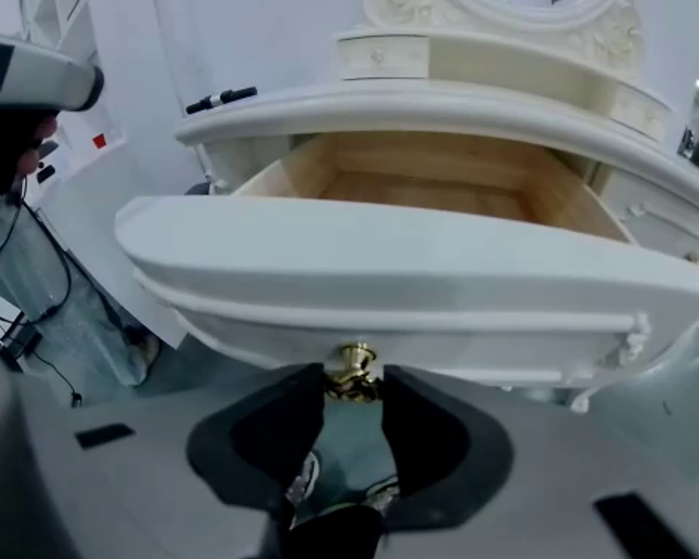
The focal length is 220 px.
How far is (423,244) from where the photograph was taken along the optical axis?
0.254 ft

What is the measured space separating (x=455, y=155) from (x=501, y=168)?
0.072 metres

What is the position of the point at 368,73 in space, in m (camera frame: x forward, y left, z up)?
(0.313, -0.031, 0.377)

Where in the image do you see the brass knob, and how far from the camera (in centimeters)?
(351, 366), 10.4 centimeters

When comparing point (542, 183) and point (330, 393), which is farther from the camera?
point (542, 183)

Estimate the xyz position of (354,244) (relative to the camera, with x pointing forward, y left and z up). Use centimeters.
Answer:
(8.2, -0.2, 1.3)

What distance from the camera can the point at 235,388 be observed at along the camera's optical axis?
0.232 ft

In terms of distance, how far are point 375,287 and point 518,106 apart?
0.566 feet

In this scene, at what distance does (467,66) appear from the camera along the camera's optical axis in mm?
307

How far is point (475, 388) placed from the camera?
2.80 inches

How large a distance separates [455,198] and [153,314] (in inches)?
41.67

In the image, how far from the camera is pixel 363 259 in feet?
0.256

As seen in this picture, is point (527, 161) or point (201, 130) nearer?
point (201, 130)

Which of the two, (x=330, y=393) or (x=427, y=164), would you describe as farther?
(x=427, y=164)

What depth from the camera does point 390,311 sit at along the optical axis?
0.085m

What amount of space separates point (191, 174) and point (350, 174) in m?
0.829

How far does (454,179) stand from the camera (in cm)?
28.6

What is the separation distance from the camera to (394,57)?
0.278 meters
